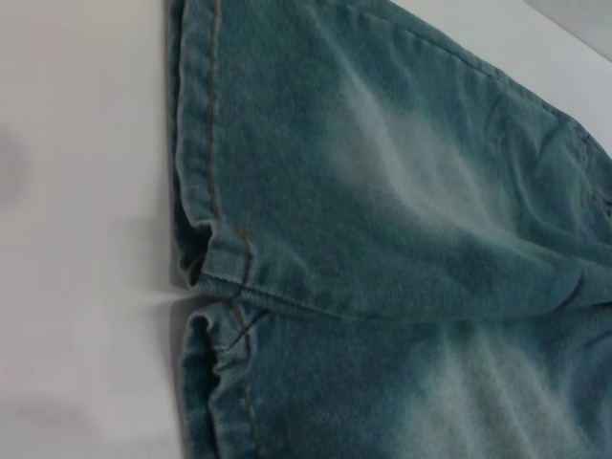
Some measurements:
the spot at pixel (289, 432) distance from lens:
20.9cm
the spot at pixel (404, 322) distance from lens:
26.9cm
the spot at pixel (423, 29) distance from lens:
34.4cm
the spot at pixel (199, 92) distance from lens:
23.1cm
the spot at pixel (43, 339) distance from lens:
17.0cm
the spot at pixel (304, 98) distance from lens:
26.3cm
